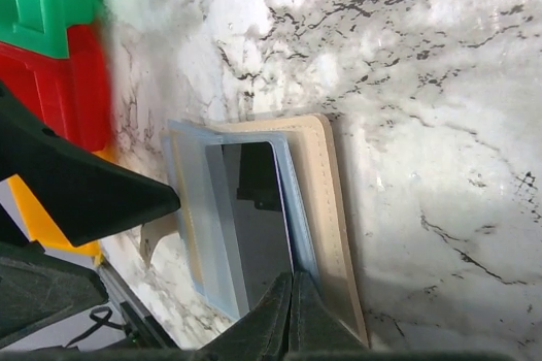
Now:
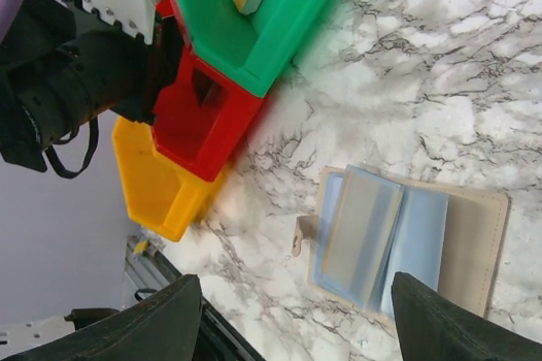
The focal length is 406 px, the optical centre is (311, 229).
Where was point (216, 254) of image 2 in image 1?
[137, 260]
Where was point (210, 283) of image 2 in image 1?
[144, 292]
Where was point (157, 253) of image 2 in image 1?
[108, 263]
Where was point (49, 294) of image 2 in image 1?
hidden
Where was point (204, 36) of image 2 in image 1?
out of view
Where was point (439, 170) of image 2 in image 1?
[252, 95]
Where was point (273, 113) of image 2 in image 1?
[109, 74]
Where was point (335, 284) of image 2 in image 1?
[205, 291]
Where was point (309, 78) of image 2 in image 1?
[113, 10]
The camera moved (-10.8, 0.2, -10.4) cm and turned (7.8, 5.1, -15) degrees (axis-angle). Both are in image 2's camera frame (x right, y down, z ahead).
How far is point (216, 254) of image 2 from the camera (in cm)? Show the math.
In image 1: (137, 260)
Lens distortion: small
Without the rotation = (137, 260) rotated by (-7.8, -5.1, 15) degrees = (81, 264)
Disparity in x = 81 - 216 = -135 px
Pixels from centre = 81 - 311 = -230 px
Depth = (focal length · move right - pixels from centre · move ahead) / disparity = (406 · (-10.8) - (-230) · (-10.4)) / (-135) = (-4384.8 - 2392) / (-135) = -6776.8 / (-135) = 50.2 cm
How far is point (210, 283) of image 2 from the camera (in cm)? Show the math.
In image 1: (144, 292)
Lens distortion: small
Without the rotation = (144, 292) rotated by (-7.8, -5.1, 15) degrees = (77, 299)
Disparity in x = 77 - 210 = -133 px
Pixels from centre = 77 - 311 = -234 px
Depth = (focal length · move right - pixels from centre · move ahead) / disparity = (406 · (-10.8) - (-234) · (-10.4)) / (-133) = (-4384.8 - 2433.6) / (-133) = -6818.4 / (-133) = 51.3 cm
